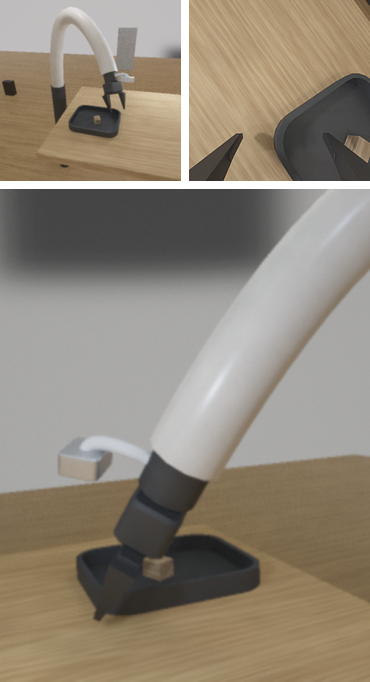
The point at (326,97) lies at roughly 17.5 centimeters from the camera.
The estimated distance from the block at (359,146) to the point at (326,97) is 7.8 centimeters.
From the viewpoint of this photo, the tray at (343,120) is 16.9 centimeters away.
